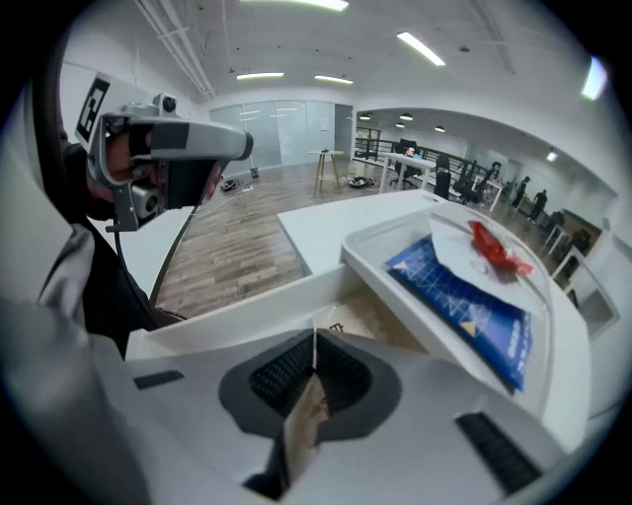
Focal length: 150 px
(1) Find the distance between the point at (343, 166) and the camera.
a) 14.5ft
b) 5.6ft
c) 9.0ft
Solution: a
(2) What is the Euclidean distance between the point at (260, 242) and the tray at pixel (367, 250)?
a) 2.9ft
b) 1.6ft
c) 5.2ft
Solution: c
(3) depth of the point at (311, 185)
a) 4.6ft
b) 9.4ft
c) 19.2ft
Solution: b
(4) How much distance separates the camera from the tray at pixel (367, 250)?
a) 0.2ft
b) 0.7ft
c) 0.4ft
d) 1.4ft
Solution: c
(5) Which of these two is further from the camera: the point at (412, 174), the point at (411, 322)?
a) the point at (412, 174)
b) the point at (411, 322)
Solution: a
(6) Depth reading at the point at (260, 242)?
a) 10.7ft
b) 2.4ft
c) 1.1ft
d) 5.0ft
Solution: d
